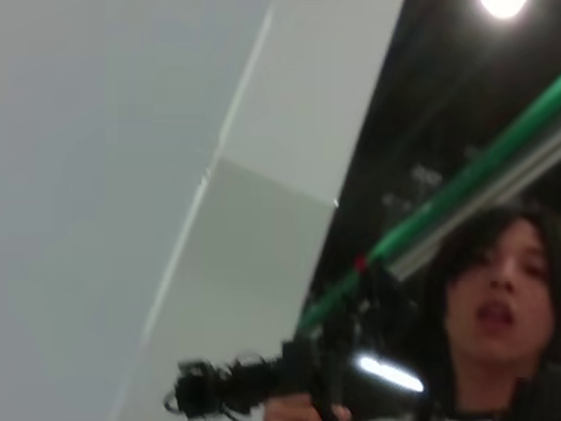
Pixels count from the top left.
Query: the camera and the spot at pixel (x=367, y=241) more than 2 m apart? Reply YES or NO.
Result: YES
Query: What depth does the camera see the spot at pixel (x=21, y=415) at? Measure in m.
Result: 0.75
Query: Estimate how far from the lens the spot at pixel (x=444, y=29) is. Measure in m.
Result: 3.38
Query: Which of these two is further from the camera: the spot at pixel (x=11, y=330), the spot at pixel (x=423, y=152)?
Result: spot at pixel (x=423, y=152)
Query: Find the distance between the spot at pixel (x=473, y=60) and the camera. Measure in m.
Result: 3.40
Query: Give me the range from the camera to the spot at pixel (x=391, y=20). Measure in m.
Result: 2.22
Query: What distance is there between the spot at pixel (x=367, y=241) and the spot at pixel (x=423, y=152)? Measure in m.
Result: 0.67
